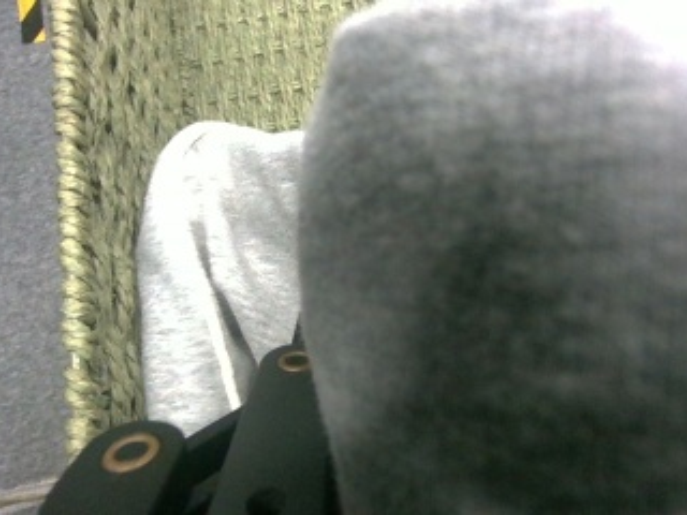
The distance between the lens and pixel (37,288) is 92.2 centimeters.
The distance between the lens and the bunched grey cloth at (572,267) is 4.7 centimeters.
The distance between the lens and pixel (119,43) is 15.7 centimeters.
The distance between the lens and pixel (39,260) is 93.5 centimeters.
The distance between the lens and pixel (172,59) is 23.3 centimeters.
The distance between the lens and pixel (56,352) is 89.2 centimeters.
